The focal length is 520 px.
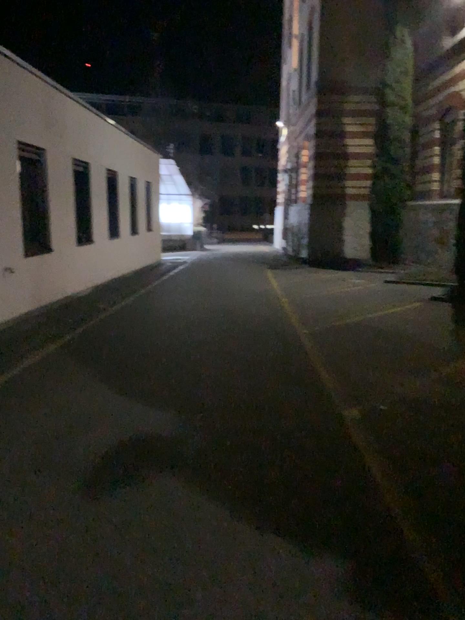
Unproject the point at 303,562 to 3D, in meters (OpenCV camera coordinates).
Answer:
(0.32, 1.18, 2.36)

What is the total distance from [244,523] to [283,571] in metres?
0.42

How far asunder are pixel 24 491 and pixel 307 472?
5.60 ft

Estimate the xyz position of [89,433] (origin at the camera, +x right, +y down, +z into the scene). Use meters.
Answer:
(-1.07, 0.98, 3.89)

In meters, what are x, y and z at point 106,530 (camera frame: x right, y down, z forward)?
(-0.63, 1.15, 2.61)

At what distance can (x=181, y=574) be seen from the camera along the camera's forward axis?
2271 mm

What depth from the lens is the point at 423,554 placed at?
2.41 meters

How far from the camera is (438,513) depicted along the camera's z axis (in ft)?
9.02

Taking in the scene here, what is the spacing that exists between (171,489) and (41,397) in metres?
2.28

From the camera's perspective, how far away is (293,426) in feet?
13.1

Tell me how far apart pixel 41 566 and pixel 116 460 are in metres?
1.11

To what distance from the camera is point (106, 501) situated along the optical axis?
2893 mm

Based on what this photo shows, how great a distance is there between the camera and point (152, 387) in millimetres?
4977

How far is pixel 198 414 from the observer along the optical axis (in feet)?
14.1

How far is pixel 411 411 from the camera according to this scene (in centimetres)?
428

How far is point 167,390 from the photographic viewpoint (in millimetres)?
4906
